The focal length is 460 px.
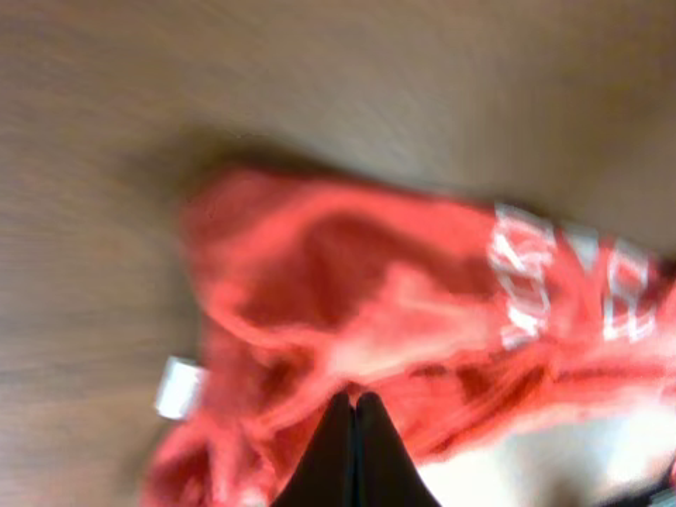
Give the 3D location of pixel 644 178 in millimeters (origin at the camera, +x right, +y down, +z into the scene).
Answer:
(199, -49, 285)

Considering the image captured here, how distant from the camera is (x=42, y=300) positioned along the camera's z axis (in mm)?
183

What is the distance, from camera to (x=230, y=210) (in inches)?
6.79

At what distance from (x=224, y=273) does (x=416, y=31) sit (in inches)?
4.88

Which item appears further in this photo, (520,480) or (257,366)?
(520,480)

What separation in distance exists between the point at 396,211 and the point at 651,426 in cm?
48.9

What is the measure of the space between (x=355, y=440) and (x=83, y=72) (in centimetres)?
14.7

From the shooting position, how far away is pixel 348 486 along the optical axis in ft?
0.210

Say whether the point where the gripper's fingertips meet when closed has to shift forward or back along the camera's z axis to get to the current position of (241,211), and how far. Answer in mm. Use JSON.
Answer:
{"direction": "forward", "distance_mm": 78}

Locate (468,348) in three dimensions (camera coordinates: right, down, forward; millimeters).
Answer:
(71, 52, 246)

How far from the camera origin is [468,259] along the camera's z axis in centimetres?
23.7

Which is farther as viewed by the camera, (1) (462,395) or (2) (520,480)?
(2) (520,480)

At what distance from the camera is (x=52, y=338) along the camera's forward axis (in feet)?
0.629

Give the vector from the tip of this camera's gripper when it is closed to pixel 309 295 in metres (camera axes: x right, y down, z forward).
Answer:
(-0.015, -0.017, 0.087)

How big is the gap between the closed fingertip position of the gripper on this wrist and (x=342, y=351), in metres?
0.092

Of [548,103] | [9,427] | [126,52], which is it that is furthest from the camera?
[548,103]

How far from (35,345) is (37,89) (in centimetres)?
10.2

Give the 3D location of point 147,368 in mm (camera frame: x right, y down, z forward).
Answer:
(-88, 53, 215)

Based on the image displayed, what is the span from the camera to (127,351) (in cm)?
20.7

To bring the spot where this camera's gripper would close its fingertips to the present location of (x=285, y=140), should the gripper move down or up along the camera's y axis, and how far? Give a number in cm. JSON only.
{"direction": "up", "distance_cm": 8.0}

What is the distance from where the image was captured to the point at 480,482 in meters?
0.401

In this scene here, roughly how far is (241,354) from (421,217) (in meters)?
0.106

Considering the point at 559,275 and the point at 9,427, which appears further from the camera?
the point at 559,275

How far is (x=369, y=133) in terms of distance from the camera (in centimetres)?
20.0

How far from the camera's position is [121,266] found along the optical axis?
0.188m

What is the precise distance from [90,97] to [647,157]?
0.993 ft

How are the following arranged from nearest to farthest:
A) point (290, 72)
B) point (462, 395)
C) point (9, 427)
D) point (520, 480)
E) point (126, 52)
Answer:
point (126, 52) → point (290, 72) → point (9, 427) → point (462, 395) → point (520, 480)
